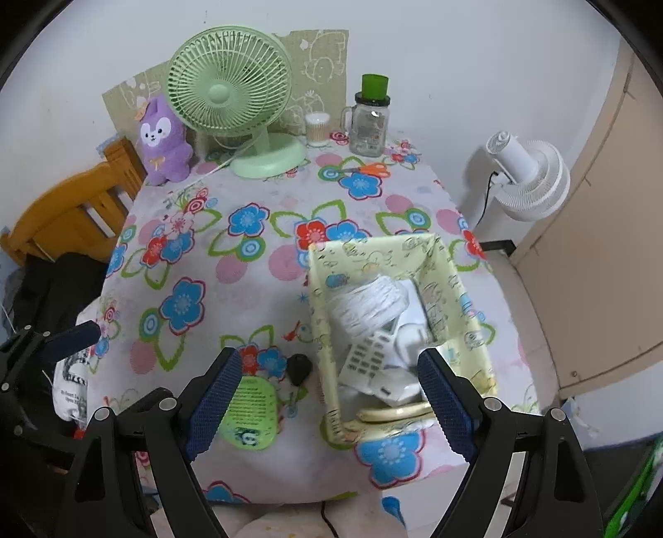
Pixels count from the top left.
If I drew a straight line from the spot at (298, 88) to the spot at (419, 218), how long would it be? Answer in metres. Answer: Roughly 0.411 m in a straight line.
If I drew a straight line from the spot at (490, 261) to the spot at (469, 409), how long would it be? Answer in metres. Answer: Roughly 1.472 m in a straight line.
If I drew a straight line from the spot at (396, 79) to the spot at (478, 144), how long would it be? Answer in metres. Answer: Roughly 0.377 m in a straight line.
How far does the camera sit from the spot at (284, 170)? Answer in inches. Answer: Somewhere near 19.1 in.
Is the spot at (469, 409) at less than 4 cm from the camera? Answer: nope
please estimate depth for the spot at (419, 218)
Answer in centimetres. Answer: That's 42.0 cm.
